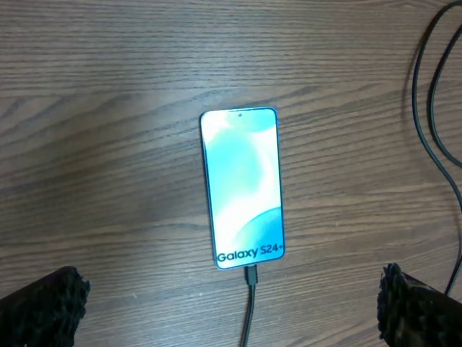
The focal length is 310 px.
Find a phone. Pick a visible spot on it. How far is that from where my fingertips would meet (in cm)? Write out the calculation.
Where the fingertips would meet: at (232, 284), depth ≈ 9.5 cm
Phone: at (238, 130), depth ≈ 30.0 cm
Forward = object depth − fingertip depth = 30.0 − 9.5 = 20.5 cm
Right of the fingertips ≈ 0.3 cm
Down from the fingertips ≈ -7.5 cm
Distance = √(forward² + right² + down²) = √(20.5² + 0.3² + (-7.5)²) = 21.8 cm
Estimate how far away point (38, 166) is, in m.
0.269
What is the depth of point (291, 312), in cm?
35.6
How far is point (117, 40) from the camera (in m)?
0.270
